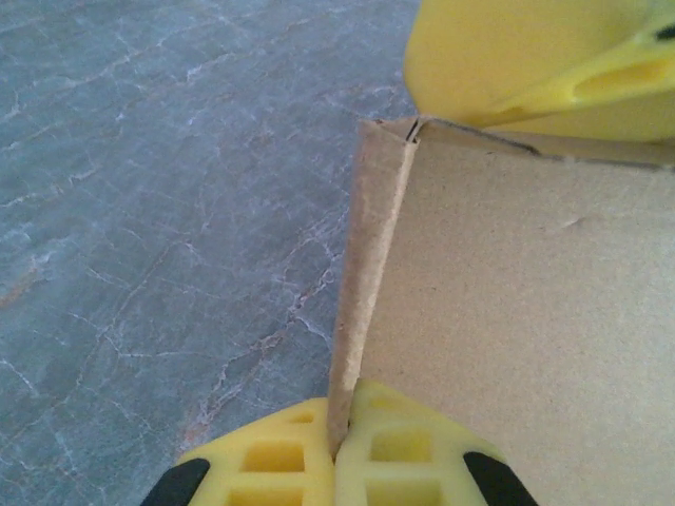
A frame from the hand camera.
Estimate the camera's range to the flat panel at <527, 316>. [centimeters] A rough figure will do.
around 11 centimeters
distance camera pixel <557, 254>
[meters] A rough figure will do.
around 0.11 meters
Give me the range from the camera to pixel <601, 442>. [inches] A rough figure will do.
around 5 inches
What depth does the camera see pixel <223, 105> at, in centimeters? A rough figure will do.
around 24 centimeters
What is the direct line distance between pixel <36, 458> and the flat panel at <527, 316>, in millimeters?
around 167 millimeters
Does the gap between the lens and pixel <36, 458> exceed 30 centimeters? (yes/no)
no
